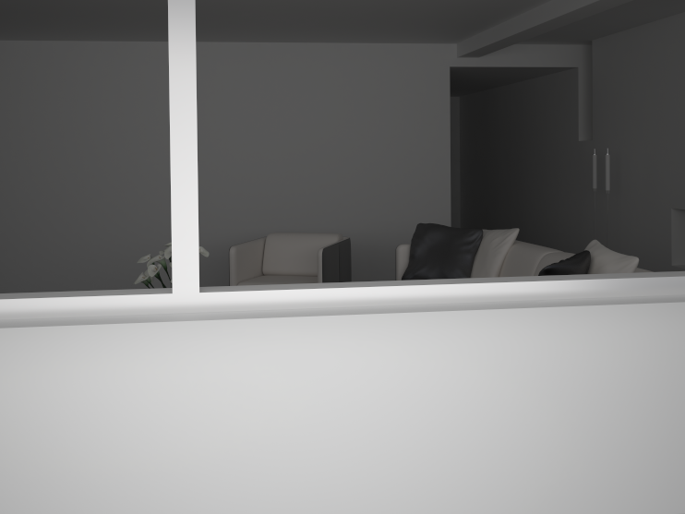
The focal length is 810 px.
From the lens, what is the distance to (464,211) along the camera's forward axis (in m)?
12.4

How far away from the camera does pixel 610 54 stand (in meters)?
7.84

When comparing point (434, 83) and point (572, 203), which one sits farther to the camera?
point (572, 203)

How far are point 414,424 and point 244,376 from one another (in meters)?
0.63

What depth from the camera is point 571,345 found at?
301 cm

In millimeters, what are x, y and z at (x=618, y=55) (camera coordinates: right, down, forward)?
(2634, -1916, 7691)

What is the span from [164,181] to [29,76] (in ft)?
5.37

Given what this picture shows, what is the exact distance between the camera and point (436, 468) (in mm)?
2977

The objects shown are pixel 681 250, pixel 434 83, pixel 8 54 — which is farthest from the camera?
pixel 434 83

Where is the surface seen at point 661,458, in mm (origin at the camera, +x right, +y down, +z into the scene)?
(1170, 733, 3122)

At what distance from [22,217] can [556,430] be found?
616 cm

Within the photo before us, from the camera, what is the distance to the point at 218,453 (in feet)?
9.30

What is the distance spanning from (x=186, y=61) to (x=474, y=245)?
401cm

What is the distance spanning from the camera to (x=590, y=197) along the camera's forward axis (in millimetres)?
8431

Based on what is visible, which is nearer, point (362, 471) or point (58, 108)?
point (362, 471)

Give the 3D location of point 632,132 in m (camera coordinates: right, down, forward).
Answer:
(2.68, -1.15, 7.54)

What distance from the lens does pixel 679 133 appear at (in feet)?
22.3

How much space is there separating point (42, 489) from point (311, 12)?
4562 mm

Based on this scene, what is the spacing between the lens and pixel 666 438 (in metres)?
3.12

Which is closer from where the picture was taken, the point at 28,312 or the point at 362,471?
the point at 28,312

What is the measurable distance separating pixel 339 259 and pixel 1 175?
3.53 metres

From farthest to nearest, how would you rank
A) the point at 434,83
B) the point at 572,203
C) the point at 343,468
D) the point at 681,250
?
the point at 572,203
the point at 434,83
the point at 681,250
the point at 343,468

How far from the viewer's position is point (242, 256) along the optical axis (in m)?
6.39
